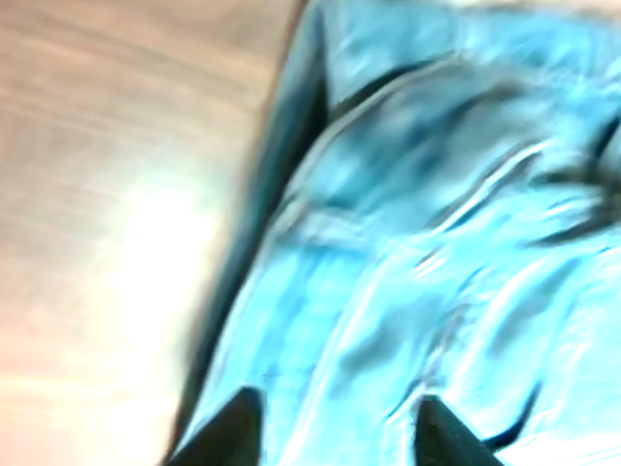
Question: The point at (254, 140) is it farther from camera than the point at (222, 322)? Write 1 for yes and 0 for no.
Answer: 0

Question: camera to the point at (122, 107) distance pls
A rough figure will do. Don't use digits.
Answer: Fifteen centimetres.

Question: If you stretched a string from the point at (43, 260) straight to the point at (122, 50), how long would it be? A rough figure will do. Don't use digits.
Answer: Eight centimetres.

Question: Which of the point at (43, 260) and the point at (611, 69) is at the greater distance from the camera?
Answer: The point at (43, 260).

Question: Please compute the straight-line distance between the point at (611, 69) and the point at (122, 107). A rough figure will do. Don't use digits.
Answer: Fifteen centimetres.

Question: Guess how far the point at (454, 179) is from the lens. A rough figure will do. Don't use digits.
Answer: Fifteen centimetres.

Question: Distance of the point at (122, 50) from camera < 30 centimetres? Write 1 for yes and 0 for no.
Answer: 1

